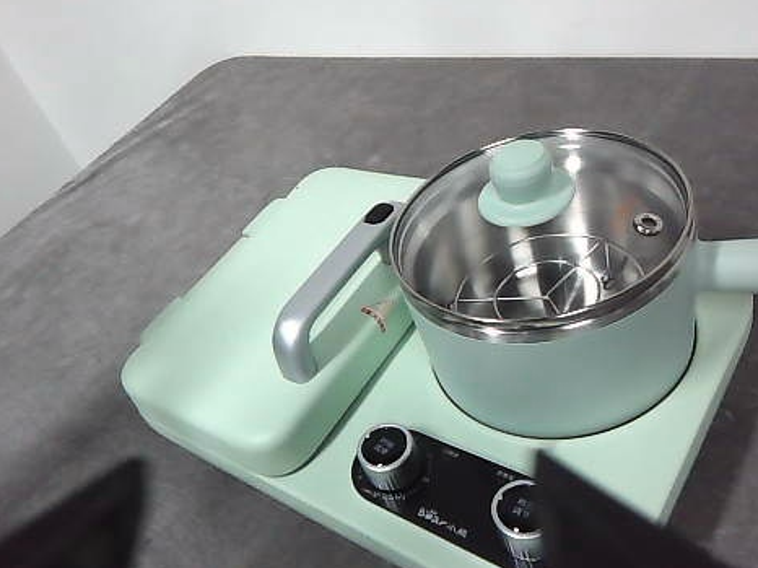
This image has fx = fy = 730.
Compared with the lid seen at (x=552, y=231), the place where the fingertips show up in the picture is lower.
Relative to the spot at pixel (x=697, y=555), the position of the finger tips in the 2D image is higher.
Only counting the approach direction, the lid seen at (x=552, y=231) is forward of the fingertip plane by 262 mm.
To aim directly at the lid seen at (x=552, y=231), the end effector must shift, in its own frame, down.
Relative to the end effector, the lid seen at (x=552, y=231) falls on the right.
